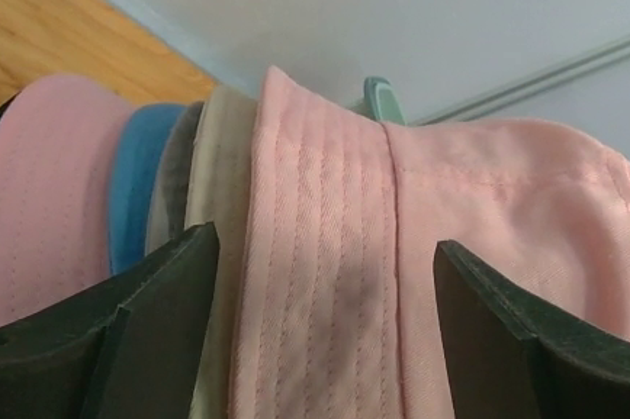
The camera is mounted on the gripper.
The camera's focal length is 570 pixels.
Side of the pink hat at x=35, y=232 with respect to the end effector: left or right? Left
